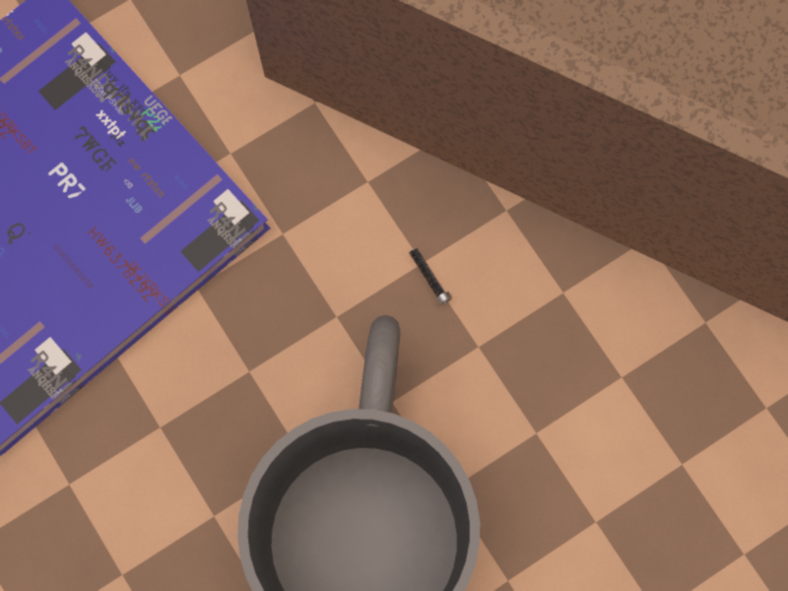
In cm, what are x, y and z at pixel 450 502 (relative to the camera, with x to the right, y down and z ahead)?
(2.0, 7.3, 45.8)

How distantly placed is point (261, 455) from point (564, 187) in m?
0.15

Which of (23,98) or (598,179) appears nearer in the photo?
(598,179)

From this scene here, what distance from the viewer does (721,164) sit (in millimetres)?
387

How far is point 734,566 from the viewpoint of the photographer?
1.533ft

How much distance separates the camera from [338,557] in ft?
1.52

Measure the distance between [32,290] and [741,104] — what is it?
0.28m

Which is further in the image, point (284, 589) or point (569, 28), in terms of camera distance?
point (569, 28)

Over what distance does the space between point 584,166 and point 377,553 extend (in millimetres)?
154

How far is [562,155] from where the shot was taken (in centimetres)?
43.9

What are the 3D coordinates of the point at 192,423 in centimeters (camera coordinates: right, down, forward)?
(-7.4, 4.7, 47.8)

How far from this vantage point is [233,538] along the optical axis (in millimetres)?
469

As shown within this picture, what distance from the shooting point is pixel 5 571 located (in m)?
0.47

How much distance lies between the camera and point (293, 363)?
19.04 inches

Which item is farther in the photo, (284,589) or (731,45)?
(731,45)

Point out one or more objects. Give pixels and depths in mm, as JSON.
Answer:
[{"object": "bolt", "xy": [430, 278], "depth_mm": 486}]

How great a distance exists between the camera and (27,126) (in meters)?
0.49

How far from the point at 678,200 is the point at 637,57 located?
101 mm
